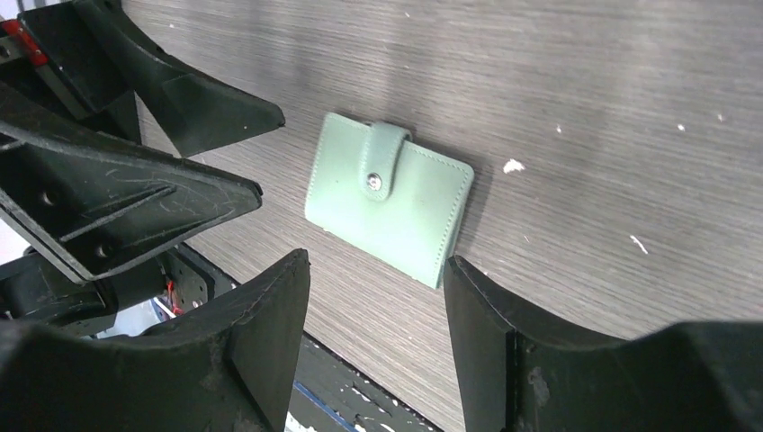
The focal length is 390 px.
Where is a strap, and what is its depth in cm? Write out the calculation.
Pixel: (388, 135)
Edges: (366, 195), (393, 125)
Apparent size = √((393 - 366)² + (195 - 125)²) = 75 px
Physical size ≈ 4.3 cm
Distance from the camera = focal length × physical size / apparent size = 390 × 4.3 / 75 = 22.4 cm
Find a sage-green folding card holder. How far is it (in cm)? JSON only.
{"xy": [388, 191], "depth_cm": 22.1}
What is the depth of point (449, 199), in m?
0.204
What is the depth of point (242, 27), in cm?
28.2
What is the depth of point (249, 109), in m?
0.243
